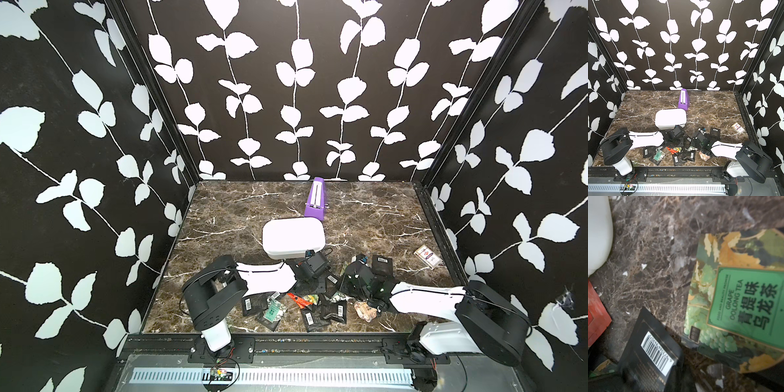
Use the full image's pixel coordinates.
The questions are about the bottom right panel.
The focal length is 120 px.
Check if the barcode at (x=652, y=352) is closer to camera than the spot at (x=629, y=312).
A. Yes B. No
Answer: A
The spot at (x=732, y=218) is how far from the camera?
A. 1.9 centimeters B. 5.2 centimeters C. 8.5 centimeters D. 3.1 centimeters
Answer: C
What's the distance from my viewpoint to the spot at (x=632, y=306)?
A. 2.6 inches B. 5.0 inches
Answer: B
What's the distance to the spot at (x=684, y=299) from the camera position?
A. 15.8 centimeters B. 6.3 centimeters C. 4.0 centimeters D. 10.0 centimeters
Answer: D
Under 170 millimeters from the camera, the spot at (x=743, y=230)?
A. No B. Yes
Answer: B
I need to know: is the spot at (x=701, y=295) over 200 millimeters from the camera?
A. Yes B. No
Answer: B
